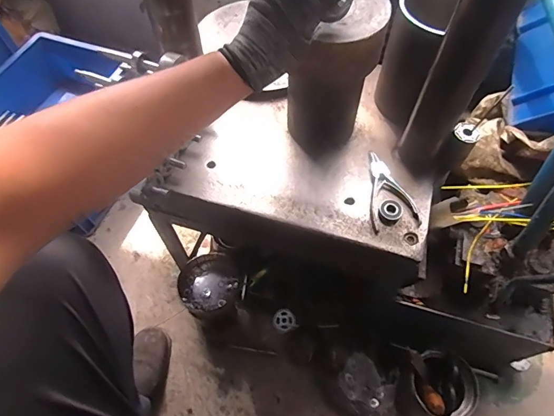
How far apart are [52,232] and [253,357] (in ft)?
2.126

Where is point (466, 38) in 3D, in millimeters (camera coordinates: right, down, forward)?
(211, -188, 416)

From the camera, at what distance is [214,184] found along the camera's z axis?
0.603 m

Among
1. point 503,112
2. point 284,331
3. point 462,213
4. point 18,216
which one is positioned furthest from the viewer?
point 284,331

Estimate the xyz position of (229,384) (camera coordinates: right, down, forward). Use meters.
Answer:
(-0.103, 0.385, 0.876)

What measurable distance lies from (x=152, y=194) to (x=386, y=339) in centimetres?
59.3

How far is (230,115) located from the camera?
2.208 ft

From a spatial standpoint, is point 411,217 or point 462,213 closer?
point 411,217

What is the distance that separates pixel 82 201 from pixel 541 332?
739 millimetres

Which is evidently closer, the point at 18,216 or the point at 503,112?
the point at 18,216

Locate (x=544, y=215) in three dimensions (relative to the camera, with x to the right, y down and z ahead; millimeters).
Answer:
(368, 10, 522)

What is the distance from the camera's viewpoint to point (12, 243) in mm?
309

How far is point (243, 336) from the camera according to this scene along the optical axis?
0.896m

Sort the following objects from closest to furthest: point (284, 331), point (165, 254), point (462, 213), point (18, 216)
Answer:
point (18, 216) < point (462, 213) < point (284, 331) < point (165, 254)

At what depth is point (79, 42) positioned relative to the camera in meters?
1.012

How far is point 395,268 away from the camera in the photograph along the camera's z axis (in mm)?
895

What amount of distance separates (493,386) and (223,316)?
0.622 metres

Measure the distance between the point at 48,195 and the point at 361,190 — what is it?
0.421m

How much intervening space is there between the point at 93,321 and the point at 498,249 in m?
0.612

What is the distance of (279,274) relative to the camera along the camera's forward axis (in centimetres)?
98.0

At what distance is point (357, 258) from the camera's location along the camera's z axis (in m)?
0.943

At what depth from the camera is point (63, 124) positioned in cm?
32.2

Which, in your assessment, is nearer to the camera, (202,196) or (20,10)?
(202,196)
